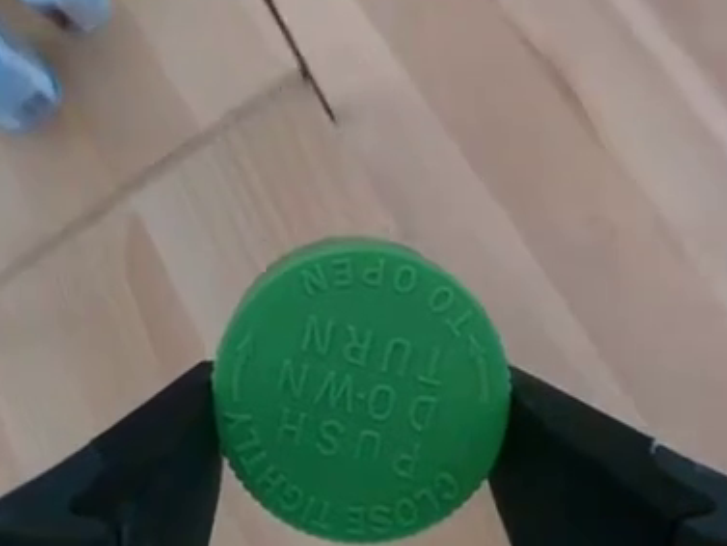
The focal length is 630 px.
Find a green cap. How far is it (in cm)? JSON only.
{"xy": [363, 377], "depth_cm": 9.3}
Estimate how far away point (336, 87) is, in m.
0.289
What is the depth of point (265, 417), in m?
0.094
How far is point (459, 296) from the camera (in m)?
0.091
